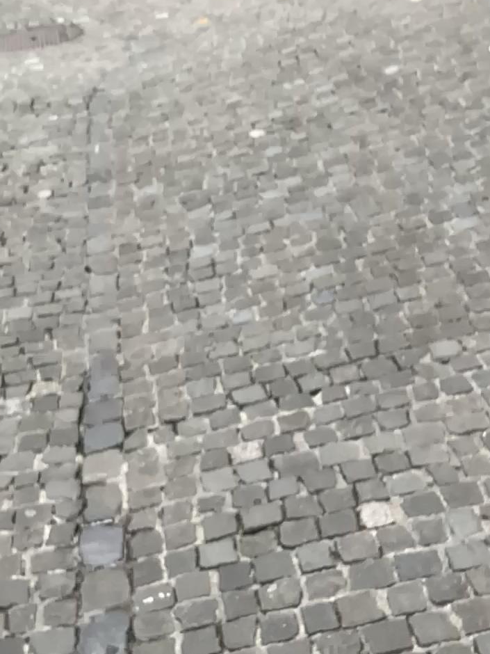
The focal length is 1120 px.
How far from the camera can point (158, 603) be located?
8.07 feet

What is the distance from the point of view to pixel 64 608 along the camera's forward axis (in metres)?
2.50

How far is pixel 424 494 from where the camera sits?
2630mm

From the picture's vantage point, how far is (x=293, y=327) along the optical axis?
3.57 metres

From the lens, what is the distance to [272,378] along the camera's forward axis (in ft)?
10.8

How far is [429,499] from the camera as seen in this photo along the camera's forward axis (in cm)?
261

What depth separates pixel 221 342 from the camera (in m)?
3.58

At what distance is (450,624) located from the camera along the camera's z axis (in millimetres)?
2220

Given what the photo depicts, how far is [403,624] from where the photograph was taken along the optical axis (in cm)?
225
